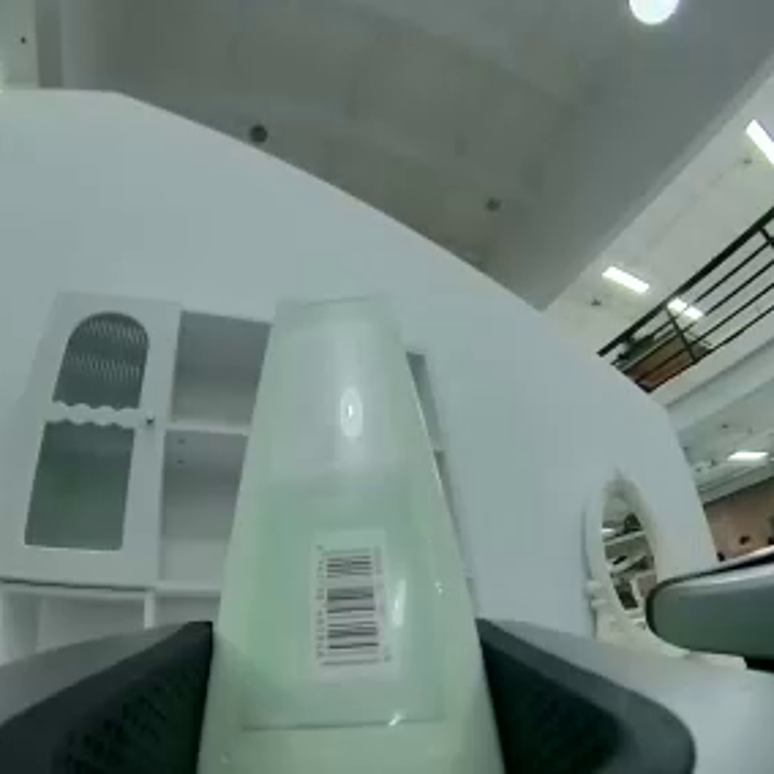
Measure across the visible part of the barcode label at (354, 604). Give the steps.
Real size ≈ 1.4 cm
Edges: (315, 606), (380, 603)
Size in the image = √((380 − 315)² + (606 − 603)²) = 65 px
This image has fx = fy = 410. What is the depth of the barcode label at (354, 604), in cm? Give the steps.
Distance from the camera = focal length × real size ÷ size in the image = 410 × 1.4 ÷ 65 = 8.8 cm
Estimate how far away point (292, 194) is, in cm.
180.0
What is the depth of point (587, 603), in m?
1.268
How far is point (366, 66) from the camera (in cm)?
364.6
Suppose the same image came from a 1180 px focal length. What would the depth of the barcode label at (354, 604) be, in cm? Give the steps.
Distance from the camera = focal length × real size ÷ size in the image = 1180 × 1.4 ÷ 65 = 25.4 cm
